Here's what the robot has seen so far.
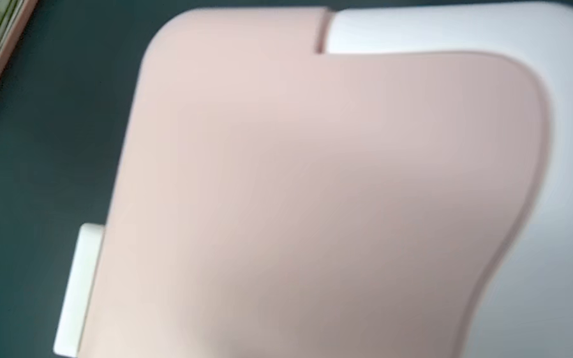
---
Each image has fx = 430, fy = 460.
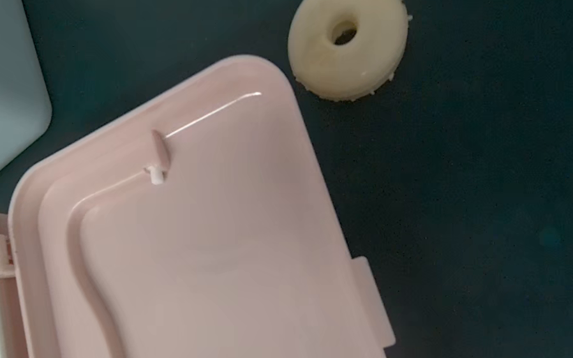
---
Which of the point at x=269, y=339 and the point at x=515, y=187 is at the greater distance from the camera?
the point at x=515, y=187

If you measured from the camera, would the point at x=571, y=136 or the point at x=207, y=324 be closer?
the point at x=207, y=324

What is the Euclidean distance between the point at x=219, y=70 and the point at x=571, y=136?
18.0cm

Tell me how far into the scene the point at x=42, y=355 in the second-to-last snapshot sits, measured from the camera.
32.1cm

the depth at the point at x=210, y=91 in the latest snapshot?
19.5cm

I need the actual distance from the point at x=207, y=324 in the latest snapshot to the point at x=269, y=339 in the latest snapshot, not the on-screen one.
3.0cm

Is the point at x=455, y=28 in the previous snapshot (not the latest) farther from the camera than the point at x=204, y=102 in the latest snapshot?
no

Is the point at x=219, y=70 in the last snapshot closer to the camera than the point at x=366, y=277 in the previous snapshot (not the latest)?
no

